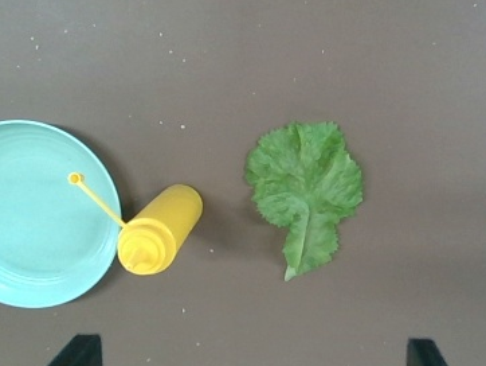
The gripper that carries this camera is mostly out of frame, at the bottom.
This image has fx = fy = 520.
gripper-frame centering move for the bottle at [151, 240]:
left by 9.8 centimeters, then down by 2.9 centimeters
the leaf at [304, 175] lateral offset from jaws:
right by 2.5 centimeters
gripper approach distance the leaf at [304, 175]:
37.7 centimeters
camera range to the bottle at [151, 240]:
40.4 centimeters
